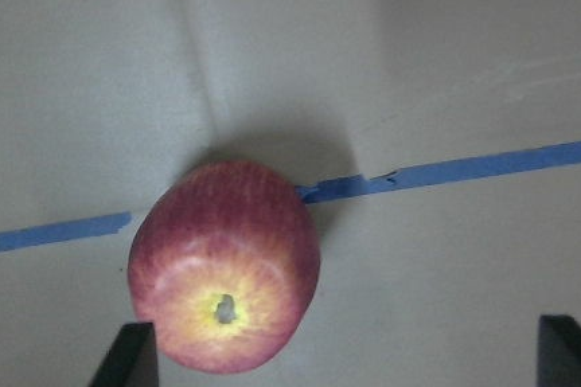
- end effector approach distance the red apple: 2.6 in
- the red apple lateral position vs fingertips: Left by 1.5 in
